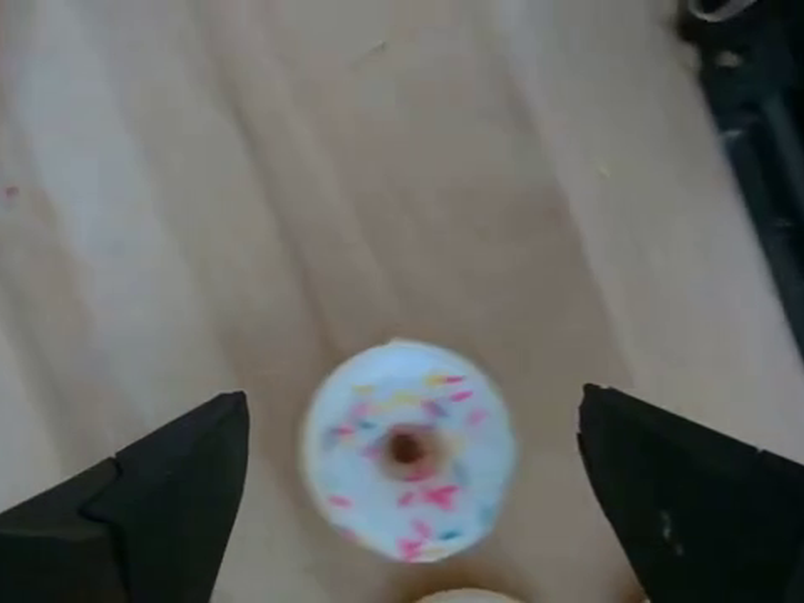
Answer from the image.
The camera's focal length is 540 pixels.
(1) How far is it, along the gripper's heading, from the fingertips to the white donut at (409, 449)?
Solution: 1.0 centimetres
